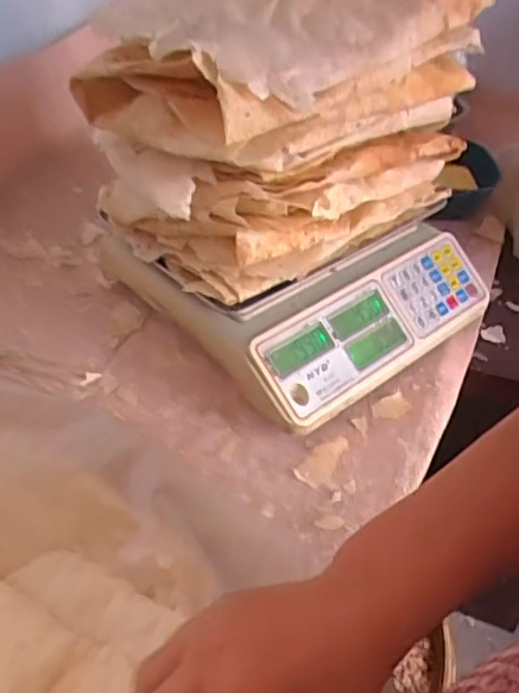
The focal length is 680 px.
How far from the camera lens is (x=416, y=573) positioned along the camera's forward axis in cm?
31.9

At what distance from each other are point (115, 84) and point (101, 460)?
1.036 ft

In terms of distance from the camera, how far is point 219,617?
31.2 centimetres

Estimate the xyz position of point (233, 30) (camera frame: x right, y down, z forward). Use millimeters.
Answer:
(-21, -259, 560)

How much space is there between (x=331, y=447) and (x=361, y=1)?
0.405 metres

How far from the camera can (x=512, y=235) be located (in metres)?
0.952

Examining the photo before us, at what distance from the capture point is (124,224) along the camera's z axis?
68.9cm

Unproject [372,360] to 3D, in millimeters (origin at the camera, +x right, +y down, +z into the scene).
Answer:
(115, 15, 691)

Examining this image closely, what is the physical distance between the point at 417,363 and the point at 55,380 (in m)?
0.382

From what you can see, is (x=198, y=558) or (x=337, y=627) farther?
(x=198, y=558)

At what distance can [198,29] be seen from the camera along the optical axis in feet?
1.902

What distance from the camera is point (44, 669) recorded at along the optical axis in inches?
15.52

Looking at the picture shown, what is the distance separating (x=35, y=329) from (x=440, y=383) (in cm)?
44.8

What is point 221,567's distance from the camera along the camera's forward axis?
450 mm

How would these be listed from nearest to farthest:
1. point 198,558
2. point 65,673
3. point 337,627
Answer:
point 337,627 → point 65,673 → point 198,558

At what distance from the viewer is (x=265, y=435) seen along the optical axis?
0.649m

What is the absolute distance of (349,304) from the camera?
70.1 cm

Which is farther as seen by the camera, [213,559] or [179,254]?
[179,254]

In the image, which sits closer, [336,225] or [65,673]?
[65,673]

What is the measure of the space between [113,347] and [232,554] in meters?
0.348

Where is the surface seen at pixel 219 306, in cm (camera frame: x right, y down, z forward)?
(-3.7, -3.7, 63.3)

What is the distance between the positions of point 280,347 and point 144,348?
176 mm

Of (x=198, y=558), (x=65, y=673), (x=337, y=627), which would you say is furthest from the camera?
(x=198, y=558)
